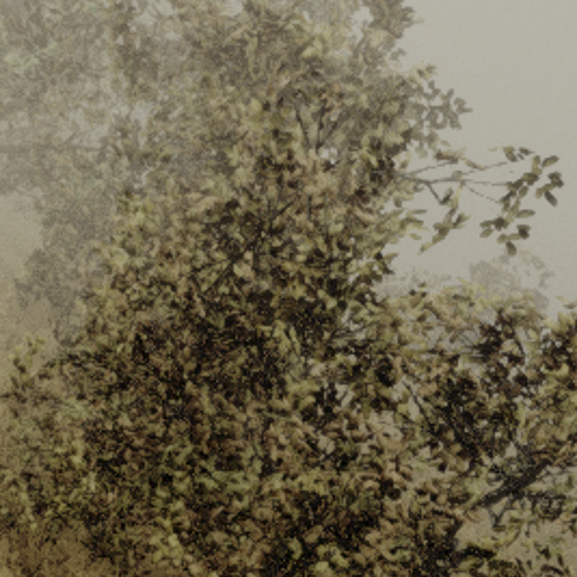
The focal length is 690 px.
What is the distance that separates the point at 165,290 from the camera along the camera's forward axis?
172 inches

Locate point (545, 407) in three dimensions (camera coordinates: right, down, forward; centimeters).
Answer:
(133, 65, 401)

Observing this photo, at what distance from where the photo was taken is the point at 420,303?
4.05m

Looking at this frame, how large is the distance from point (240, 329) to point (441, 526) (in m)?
1.56

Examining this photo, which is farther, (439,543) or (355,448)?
(439,543)

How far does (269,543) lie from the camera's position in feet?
14.4

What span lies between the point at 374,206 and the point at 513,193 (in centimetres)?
326

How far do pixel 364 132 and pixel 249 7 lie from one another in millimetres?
1576

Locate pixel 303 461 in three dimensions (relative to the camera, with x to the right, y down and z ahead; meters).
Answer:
(0.06, 1.10, 4.44)

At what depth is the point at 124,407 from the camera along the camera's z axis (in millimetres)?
4231

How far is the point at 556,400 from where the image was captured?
12.7 feet

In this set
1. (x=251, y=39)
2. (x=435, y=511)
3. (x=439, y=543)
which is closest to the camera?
(x=435, y=511)

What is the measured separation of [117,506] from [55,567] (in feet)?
4.84

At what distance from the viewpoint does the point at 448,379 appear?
4.05 m

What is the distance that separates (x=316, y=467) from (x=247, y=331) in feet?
3.26

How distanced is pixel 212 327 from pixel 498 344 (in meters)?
1.54

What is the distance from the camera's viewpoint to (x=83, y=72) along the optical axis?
866 cm

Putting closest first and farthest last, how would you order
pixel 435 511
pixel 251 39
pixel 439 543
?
pixel 435 511 < pixel 439 543 < pixel 251 39

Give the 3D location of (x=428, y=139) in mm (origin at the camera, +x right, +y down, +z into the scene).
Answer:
(1391, -1550, 7646)

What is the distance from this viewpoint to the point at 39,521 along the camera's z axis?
5.39 meters

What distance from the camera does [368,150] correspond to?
12.4 ft

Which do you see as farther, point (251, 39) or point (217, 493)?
point (251, 39)
